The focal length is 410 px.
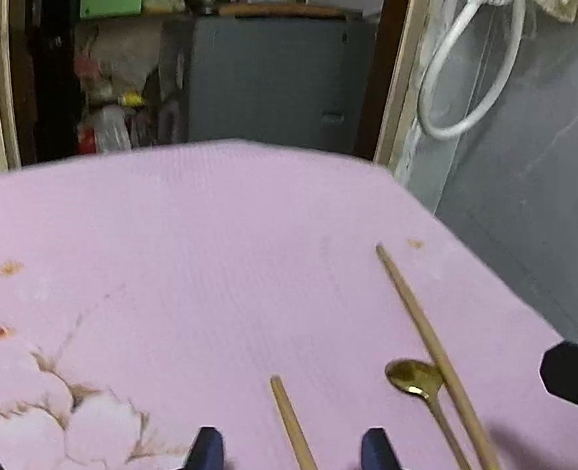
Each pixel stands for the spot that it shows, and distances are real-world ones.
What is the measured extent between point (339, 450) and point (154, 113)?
5.004 feet

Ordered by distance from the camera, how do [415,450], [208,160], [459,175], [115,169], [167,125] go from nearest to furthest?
1. [415,450]
2. [115,169]
3. [208,160]
4. [459,175]
5. [167,125]

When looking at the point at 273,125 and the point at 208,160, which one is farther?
the point at 273,125

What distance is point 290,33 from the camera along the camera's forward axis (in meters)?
0.93

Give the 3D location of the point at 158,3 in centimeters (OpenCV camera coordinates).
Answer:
(-54.3, -104.3, 150.3)

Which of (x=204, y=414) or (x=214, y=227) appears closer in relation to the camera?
(x=204, y=414)

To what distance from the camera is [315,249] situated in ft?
0.85

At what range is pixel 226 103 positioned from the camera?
967mm

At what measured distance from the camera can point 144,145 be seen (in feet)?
5.00

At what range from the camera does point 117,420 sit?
0.452 ft

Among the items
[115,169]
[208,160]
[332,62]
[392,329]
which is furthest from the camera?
[332,62]

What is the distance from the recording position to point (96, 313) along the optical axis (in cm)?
18.2

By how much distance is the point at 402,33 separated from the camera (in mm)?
682

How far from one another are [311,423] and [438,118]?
2.343 feet

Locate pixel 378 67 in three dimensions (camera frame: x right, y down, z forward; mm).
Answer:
(175, -351, 769)

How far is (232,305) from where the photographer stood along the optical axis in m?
0.20

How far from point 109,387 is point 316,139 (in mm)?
1036

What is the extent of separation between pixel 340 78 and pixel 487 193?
53.4cm

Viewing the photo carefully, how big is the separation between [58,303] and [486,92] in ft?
2.42

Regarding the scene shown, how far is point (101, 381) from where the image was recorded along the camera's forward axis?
15.1 cm

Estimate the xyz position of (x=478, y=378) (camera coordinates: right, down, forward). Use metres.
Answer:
(0.098, 0.069, 0.183)

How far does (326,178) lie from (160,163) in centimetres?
13.9

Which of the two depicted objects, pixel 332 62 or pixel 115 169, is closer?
pixel 115 169
